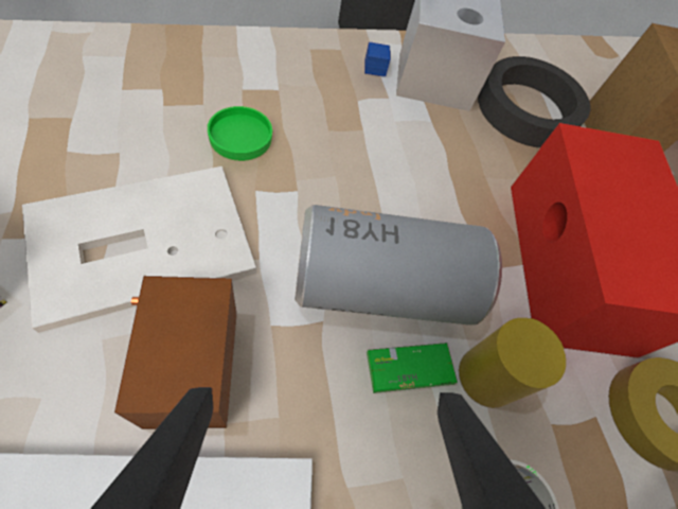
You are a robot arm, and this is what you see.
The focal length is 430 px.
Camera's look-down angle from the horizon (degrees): 59
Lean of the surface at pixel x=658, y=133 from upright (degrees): 0
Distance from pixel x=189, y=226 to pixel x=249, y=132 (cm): 10.7
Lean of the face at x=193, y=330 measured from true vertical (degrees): 90
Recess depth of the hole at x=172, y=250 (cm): 0.7
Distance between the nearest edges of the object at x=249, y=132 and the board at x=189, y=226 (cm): 1.5
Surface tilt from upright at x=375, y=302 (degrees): 15
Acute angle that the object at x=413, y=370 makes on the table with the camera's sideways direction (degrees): 8
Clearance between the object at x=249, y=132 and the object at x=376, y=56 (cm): 12.1
